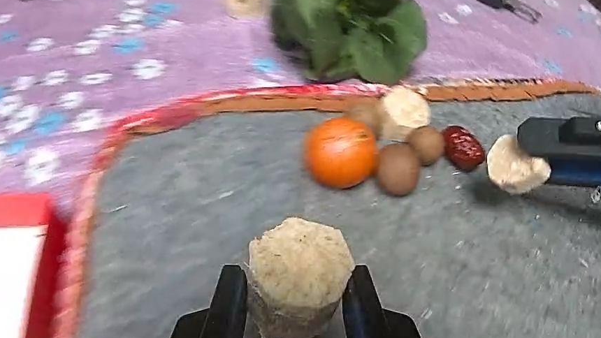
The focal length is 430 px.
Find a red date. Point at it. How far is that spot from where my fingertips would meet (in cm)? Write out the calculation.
Where the fingertips would meet: pixel (291, 290), depth ~ 13.1 cm
Red date: pixel (462, 147), depth ~ 22.5 cm
Ahead = object depth - fingertip depth = 22.5 - 13.1 = 9.4 cm
Right of the fingertips ~ 9.4 cm
Down from the fingertips ~ -5.2 cm
Straight-line distance = sqrt(ahead**2 + right**2 + down**2) = sqrt(9.4**2 + 9.4**2 + (-5.2)**2) = 14.3 cm
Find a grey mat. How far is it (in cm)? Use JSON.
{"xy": [473, 281], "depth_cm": 18.6}
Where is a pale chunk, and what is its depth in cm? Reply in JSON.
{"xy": [404, 113], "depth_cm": 24.1}
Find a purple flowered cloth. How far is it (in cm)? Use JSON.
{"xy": [89, 35], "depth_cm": 34.1}
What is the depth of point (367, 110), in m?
0.233
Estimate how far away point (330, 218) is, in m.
0.208
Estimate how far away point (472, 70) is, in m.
0.304
